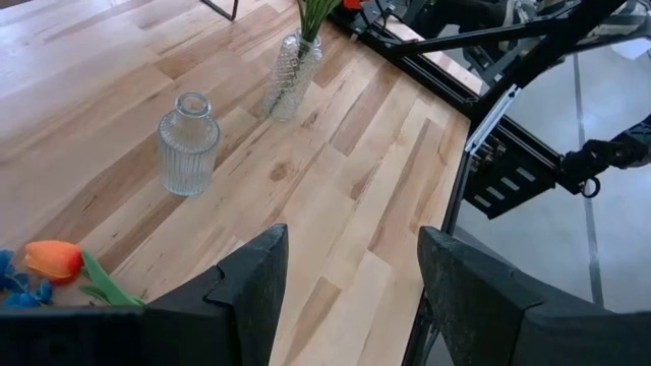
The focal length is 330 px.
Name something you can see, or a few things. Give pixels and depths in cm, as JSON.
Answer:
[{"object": "orange bloom", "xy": [51, 258], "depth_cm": 28.1}]

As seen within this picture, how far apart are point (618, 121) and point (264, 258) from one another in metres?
4.180

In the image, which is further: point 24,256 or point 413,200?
point 413,200

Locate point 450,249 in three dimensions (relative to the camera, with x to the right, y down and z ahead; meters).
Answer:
(0.031, 0.016, 0.084)

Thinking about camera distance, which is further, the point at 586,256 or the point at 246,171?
the point at 586,256

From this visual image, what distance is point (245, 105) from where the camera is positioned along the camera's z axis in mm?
486

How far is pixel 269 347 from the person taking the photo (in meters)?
0.086

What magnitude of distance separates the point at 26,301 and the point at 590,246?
2.652m

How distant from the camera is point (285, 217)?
420 mm

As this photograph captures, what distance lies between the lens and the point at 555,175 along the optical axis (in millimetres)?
702

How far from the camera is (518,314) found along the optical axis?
0.058 m

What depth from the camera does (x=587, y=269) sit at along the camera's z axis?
6.360ft

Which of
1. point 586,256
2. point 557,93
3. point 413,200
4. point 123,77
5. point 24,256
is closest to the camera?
point 24,256

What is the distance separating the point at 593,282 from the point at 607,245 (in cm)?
41.9

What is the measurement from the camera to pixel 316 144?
19.72 inches

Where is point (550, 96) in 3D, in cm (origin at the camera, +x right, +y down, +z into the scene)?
(193.0, -77.8, 282.0)

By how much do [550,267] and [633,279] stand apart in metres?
0.755

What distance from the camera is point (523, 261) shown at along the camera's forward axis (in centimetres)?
176.1
